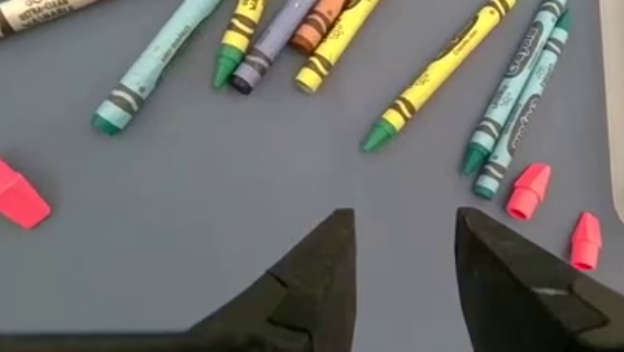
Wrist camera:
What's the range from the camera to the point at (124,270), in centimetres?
16.9 centimetres
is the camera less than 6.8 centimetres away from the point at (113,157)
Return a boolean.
False
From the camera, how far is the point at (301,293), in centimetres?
7.0 centimetres
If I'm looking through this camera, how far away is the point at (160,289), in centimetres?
17.2 centimetres
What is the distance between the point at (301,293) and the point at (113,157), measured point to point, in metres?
0.117 metres
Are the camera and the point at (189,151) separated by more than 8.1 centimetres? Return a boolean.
True
